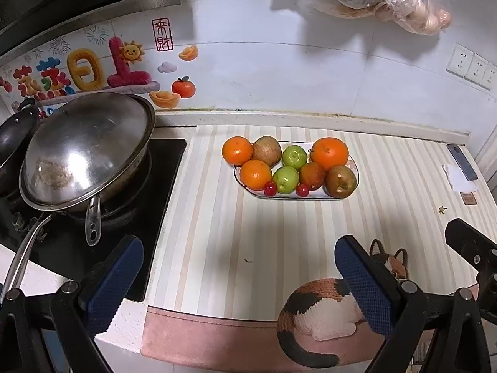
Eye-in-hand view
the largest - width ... 7.9 centimeters
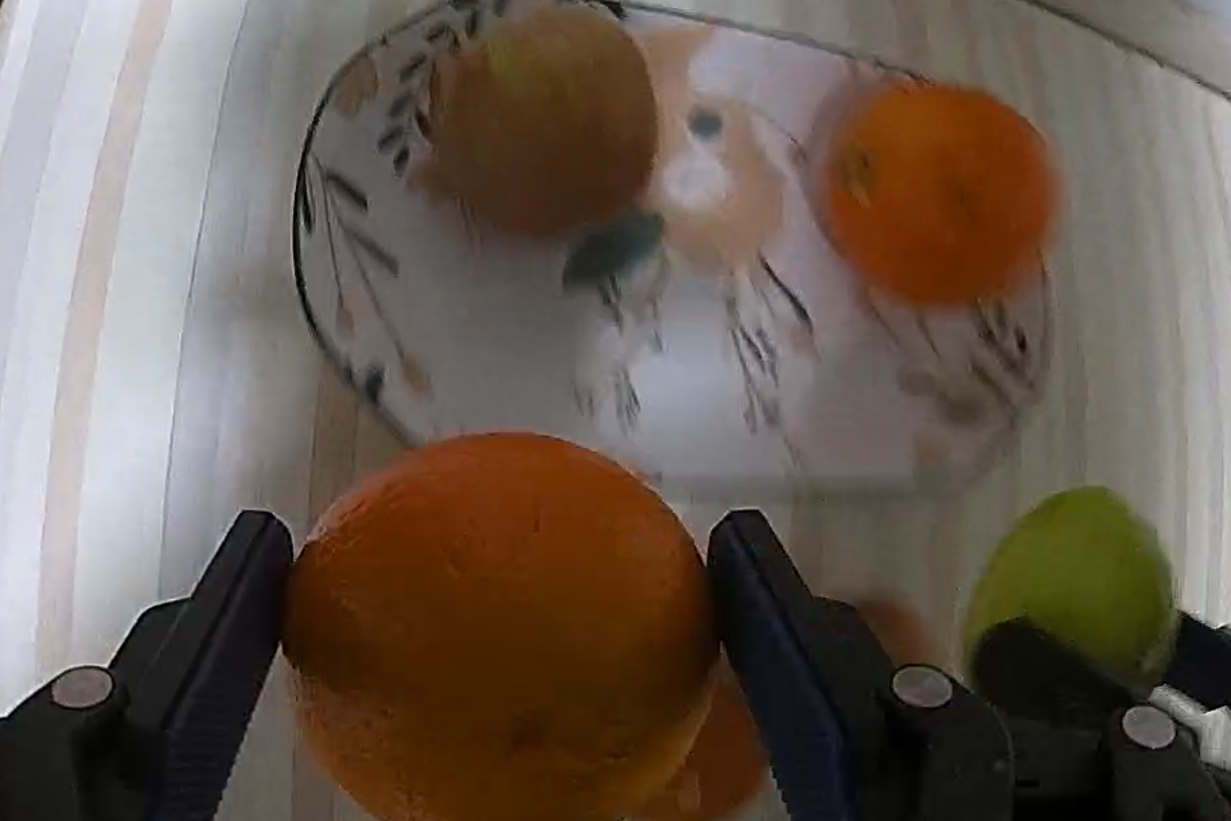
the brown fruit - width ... 6.5 centimeters
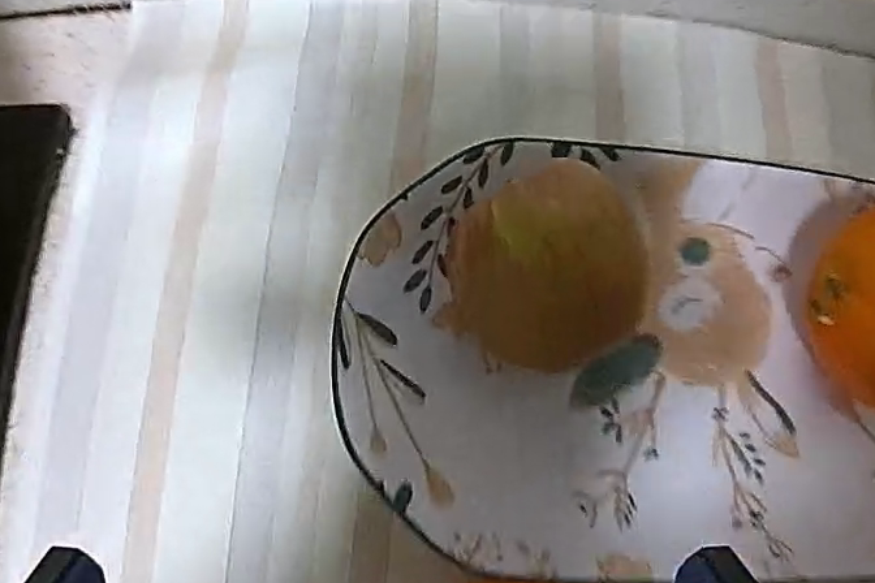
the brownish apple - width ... 6.5 centimeters
